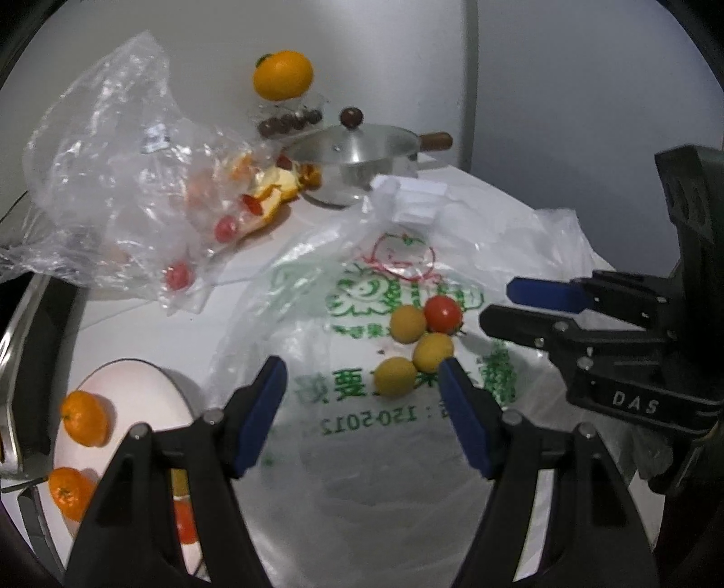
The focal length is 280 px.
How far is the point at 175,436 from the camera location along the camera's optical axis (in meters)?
0.065

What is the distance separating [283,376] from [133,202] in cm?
22.7

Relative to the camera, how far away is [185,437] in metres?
0.062

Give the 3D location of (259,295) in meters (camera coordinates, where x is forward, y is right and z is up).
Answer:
(0.181, -0.069, -0.002)

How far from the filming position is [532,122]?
0.351m

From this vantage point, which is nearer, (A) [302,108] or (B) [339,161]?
(B) [339,161]

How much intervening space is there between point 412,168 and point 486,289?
0.177 meters

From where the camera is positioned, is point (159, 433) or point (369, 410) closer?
point (159, 433)

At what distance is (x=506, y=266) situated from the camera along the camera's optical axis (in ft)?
0.664

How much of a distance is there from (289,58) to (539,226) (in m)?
0.411

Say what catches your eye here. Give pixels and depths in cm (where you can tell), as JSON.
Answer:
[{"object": "orange", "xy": [283, 75], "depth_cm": 30.6}, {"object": "crumpled clear bag", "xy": [113, 181]}, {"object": "flat printed plastic bag", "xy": [362, 430], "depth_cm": 14.9}, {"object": "red tomato", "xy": [444, 313], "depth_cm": 17.7}, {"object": "lidded steel pot", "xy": [353, 154], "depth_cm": 27.1}, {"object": "white plate", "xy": [150, 389], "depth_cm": 14.5}]

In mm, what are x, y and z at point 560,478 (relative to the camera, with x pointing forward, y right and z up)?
(52, 60, -56)

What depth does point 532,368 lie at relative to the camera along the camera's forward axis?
163mm

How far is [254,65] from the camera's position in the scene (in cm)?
35.5

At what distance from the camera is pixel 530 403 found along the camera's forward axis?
146 millimetres

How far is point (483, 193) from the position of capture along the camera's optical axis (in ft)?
1.092

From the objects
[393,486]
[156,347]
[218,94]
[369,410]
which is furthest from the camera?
[218,94]

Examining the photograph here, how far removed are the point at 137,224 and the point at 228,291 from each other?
11.5 centimetres
